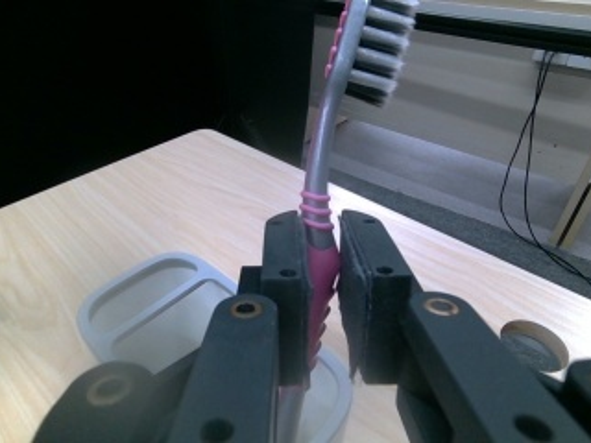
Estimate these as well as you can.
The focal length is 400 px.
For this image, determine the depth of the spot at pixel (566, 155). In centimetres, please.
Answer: 123.6 cm
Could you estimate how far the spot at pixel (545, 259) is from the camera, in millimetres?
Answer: 1408 mm
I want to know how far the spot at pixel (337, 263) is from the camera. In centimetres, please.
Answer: 9.9 cm
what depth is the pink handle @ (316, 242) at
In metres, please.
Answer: 0.098 m
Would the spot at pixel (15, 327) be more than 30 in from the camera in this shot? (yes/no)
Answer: no
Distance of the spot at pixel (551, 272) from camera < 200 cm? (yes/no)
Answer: yes
